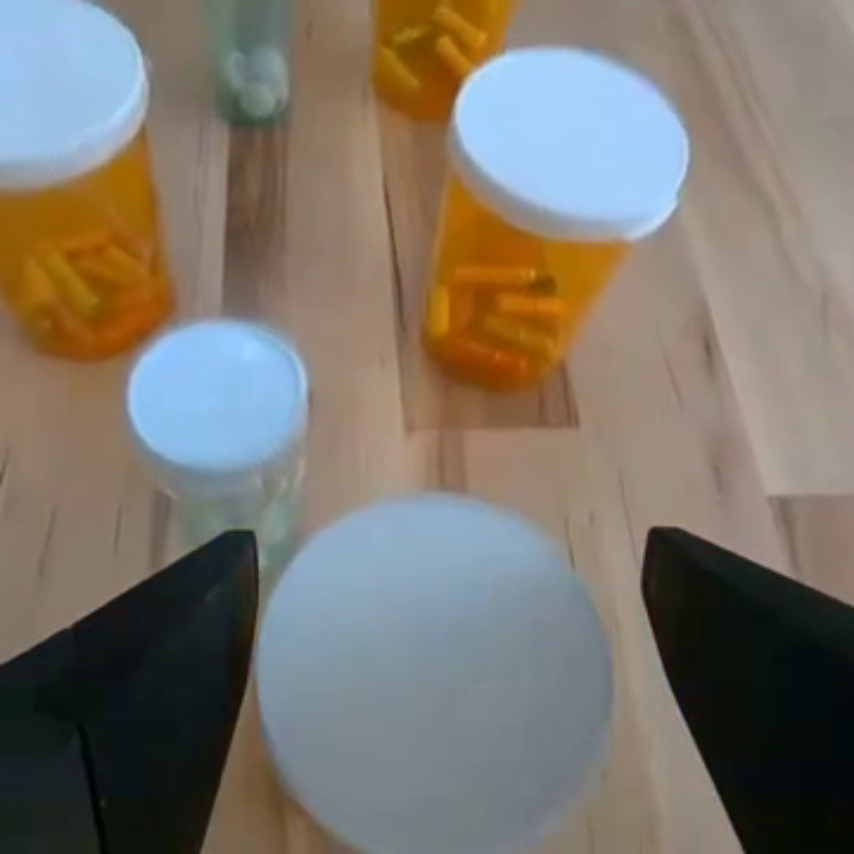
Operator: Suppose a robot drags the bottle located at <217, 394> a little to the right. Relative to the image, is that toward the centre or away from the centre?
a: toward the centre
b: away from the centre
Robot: a
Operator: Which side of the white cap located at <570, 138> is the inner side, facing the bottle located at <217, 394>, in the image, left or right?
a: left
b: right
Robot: a
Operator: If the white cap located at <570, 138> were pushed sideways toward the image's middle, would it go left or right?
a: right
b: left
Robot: b
